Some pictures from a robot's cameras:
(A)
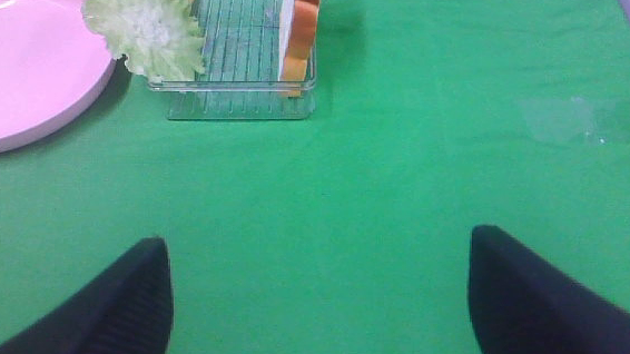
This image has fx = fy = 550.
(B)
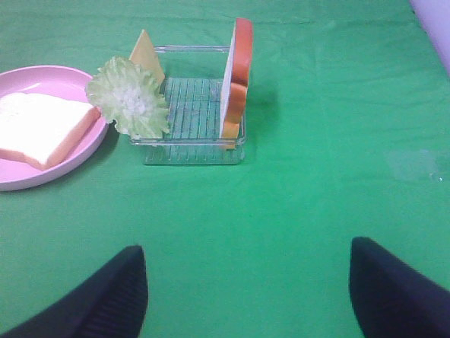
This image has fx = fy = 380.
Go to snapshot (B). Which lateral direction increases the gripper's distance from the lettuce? Right
